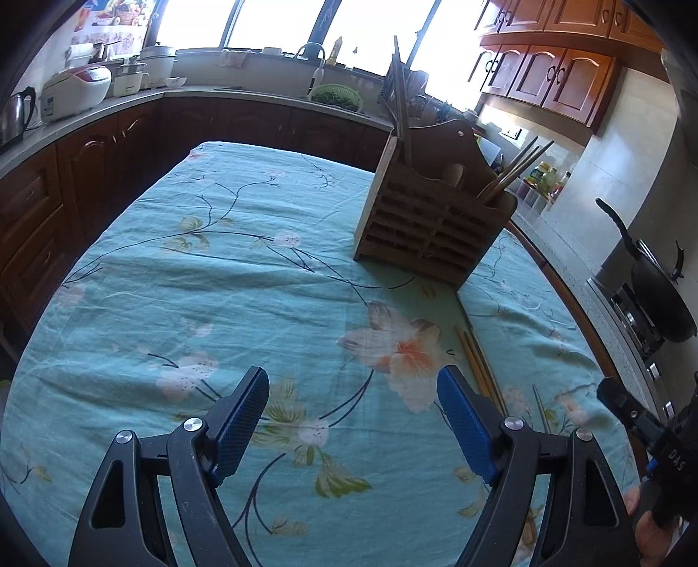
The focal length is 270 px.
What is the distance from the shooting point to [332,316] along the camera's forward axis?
0.741 feet

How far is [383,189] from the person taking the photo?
0.238 meters

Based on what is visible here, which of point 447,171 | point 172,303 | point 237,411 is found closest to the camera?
point 237,411

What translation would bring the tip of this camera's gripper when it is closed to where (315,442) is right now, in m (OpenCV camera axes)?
(-0.023, 0.054, 0.017)

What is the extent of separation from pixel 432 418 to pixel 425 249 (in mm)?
177

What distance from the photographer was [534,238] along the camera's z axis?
57.7 cm

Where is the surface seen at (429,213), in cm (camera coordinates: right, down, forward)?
(7.6, -8.6, 25.4)

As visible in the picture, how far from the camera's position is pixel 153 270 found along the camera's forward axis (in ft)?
0.616

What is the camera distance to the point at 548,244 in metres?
0.546

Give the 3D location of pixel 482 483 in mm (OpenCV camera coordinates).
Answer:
(98, 142, 152)

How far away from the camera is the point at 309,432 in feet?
0.495

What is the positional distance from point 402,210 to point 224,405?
0.764 feet

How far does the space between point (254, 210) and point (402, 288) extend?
0.656 feet

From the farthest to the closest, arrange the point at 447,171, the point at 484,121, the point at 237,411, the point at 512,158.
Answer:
the point at 484,121
the point at 512,158
the point at 447,171
the point at 237,411

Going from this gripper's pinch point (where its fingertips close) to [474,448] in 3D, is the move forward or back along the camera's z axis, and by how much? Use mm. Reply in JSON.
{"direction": "back", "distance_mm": 59}

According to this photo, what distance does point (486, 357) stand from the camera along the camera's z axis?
0.827 ft

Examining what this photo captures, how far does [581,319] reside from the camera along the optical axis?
16.61 inches

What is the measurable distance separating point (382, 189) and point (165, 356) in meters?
0.230

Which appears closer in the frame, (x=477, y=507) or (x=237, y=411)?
(x=237, y=411)

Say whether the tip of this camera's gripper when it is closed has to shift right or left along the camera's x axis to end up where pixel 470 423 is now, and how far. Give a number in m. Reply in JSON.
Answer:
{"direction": "right", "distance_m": 0.040}

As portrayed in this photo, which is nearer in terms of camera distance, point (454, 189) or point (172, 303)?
point (172, 303)

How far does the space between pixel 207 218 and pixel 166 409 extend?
0.707ft

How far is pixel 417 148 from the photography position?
25.6cm

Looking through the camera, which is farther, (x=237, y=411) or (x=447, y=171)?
(x=447, y=171)

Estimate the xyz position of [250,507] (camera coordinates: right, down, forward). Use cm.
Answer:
(-5.6, 11.3, 10.6)

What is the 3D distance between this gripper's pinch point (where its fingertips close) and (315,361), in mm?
66
